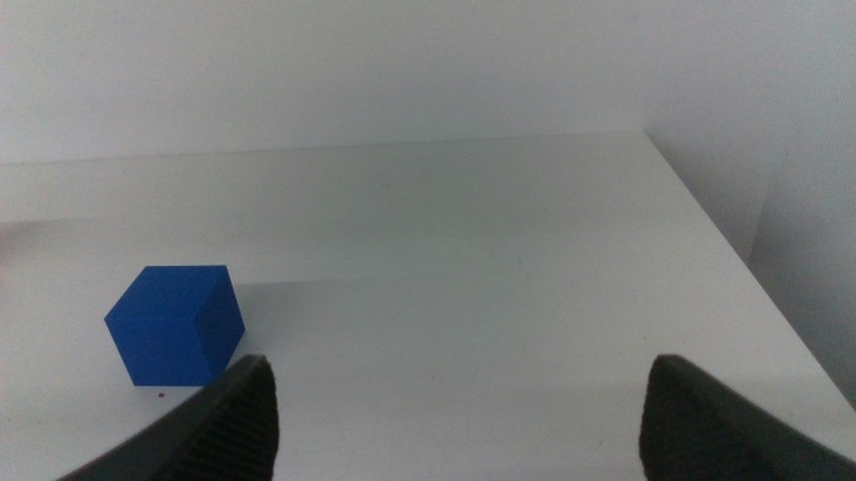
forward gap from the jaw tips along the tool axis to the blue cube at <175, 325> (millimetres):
180
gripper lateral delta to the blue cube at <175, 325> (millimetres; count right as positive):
-137
